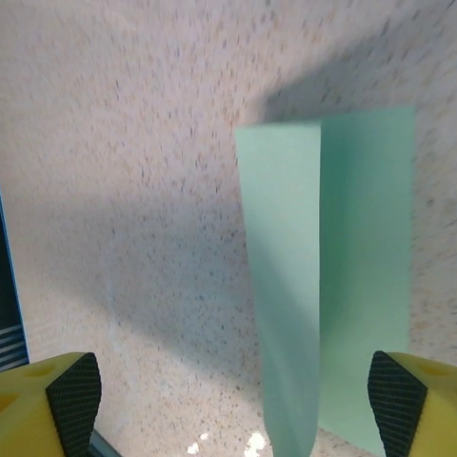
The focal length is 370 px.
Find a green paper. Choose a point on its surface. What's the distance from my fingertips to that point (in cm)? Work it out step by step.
Where the fingertips would meet: pixel (234, 370), depth ≈ 9.3 cm
Green paper: pixel (332, 224), depth ≈ 20.4 cm
Ahead = object depth - fingertip depth = 20.4 - 9.3 = 11.1 cm
Right of the fingertips ≈ 5.5 cm
Down from the fingertips ≈ -3.9 cm
Straight-line distance = sqrt(ahead^2 + right^2 + down^2) = sqrt(11.1^2 + 5.5^2 + (-3.9)^2) = 13.0 cm
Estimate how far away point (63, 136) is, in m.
0.424
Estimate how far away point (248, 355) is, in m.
0.270
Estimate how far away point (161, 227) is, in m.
0.319
